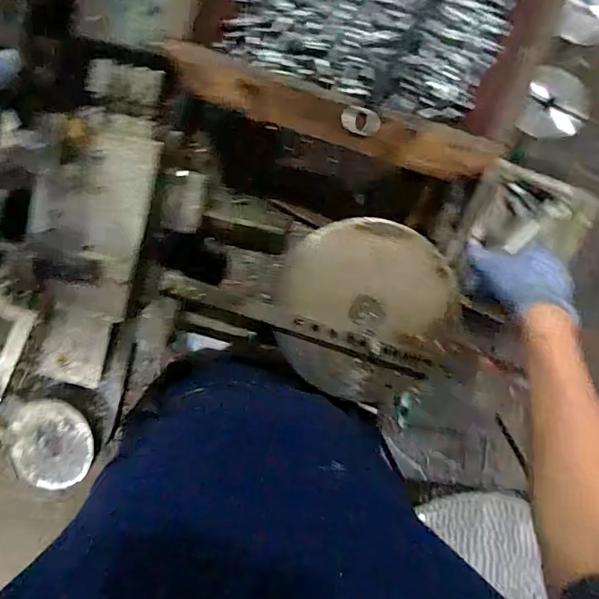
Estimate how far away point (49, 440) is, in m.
0.51
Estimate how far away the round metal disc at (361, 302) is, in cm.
48.9
